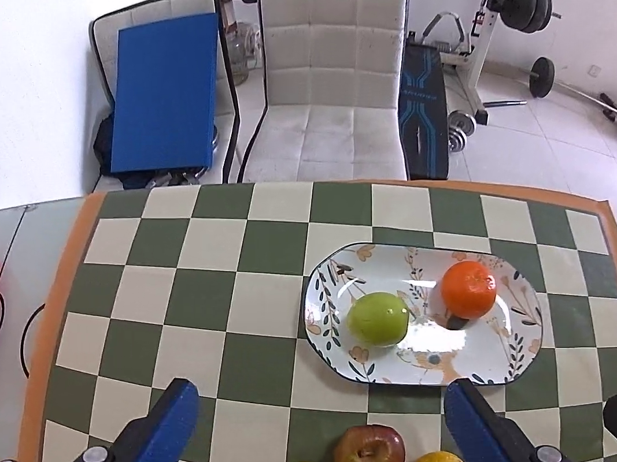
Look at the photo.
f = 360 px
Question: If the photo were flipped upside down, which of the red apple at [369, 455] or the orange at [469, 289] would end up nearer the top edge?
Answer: the red apple

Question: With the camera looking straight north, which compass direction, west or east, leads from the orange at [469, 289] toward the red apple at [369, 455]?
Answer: west

